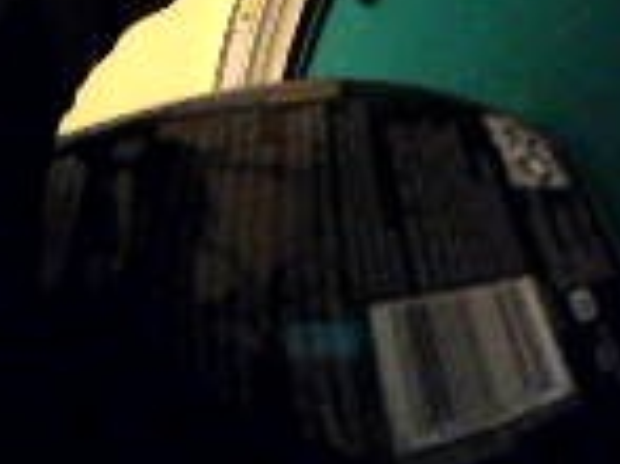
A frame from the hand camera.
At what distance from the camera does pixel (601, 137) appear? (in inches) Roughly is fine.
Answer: 3 inches.
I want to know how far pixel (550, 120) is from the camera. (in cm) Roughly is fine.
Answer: 9 centimetres.
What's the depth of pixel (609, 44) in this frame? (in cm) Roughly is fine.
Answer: 7 centimetres.
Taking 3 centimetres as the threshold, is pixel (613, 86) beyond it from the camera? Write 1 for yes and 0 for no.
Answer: 1
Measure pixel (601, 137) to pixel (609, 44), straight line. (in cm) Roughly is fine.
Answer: 3 centimetres.
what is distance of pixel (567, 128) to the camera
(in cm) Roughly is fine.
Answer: 9 centimetres.
